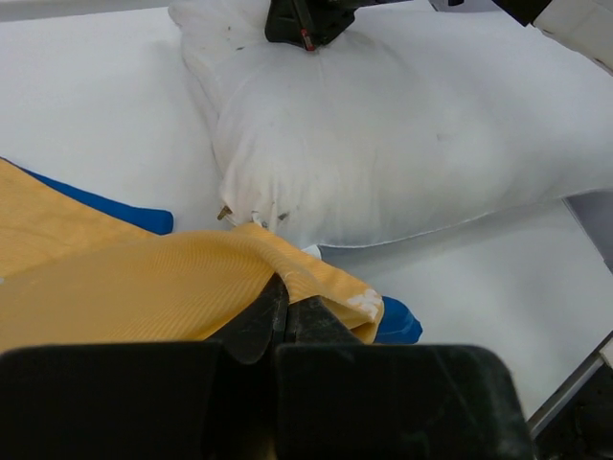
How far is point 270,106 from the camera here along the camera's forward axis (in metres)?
0.32

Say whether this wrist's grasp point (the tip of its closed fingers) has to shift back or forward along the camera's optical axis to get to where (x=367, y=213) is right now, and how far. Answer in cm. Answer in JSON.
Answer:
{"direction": "forward", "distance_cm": 18.7}

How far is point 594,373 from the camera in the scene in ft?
1.72

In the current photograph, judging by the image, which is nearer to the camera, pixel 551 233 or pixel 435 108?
pixel 435 108

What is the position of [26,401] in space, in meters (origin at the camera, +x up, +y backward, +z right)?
(-0.014, -0.031, -0.024)

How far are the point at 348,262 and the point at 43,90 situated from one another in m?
0.39

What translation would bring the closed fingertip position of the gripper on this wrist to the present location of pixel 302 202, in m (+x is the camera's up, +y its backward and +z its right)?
(0.043, -0.155, 0.000)

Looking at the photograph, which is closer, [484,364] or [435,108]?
[484,364]

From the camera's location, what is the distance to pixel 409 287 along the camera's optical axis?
1.557 ft

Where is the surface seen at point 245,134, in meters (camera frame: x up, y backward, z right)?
(0.086, -0.321, -0.055)

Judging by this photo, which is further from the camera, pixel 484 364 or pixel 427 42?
pixel 427 42

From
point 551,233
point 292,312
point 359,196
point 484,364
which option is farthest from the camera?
point 551,233

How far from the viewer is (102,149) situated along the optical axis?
15.97 inches

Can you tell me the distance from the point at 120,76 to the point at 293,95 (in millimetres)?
254

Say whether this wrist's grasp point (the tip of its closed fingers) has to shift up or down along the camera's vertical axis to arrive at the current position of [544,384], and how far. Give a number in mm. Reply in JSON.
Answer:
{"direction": "down", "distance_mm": 183}

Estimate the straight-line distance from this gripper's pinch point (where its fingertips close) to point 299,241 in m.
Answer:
0.17

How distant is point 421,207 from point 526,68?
0.22 m

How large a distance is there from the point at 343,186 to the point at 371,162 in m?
0.03

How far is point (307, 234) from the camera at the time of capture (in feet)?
1.03

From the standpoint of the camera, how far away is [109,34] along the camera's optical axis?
45.6 centimetres

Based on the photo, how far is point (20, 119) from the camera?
1.271ft

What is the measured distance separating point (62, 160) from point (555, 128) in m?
0.52

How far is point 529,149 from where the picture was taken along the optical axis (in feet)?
1.24

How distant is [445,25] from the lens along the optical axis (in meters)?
0.41

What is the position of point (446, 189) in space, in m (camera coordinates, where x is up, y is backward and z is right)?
(0.044, -0.354, 0.130)

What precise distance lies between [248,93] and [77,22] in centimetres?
28.8

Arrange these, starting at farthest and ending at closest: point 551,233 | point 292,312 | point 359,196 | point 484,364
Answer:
point 551,233 → point 359,196 → point 292,312 → point 484,364
